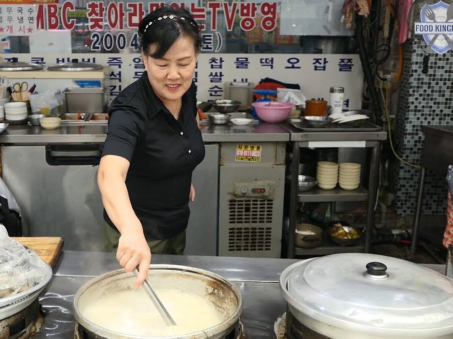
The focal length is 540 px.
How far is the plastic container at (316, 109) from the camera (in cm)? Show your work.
Opposite edges: (304, 108), (327, 108)
Real size ≈ 17.5 cm
Size in the image = 327 - 304 = 23 px
Distance from the camera = focal length × real size / size in the image = 540 × 17.5 / 23 = 410.9 cm
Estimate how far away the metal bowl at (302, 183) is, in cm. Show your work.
Opposite edges: (286, 181), (317, 181)
Real size ≈ 22.7 cm
Size in the image = 317 - 286 = 31 px
Distance from the camera = focal length × real size / size in the image = 540 × 22.7 / 31 = 395.4 cm
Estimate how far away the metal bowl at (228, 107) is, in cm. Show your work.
Opposite edges: (213, 105), (240, 104)
Real size ≈ 21.6 cm
Size in the image = √((240 - 213)² + (105 - 104)²) = 27 px
Distance from the camera = focal length × real size / size in the image = 540 × 21.6 / 27 = 432.0 cm
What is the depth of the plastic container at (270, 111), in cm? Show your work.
Opposite edges: (252, 105), (294, 105)
Real size ≈ 31.8 cm
Size in the image = 294 - 252 = 42 px
Distance from the camera = focal length × real size / size in the image = 540 × 31.8 / 42 = 408.9 cm
